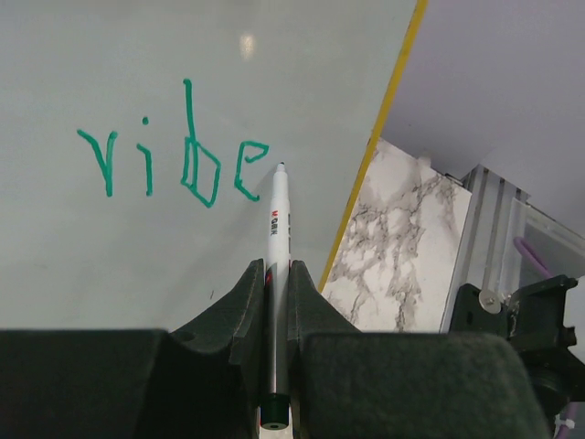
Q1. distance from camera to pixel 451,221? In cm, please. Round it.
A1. 48 cm

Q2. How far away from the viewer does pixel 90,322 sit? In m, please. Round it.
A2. 0.23 m

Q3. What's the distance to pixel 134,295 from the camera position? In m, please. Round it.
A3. 0.23 m

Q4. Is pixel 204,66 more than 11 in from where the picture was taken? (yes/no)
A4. no

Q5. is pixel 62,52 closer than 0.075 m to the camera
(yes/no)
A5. no

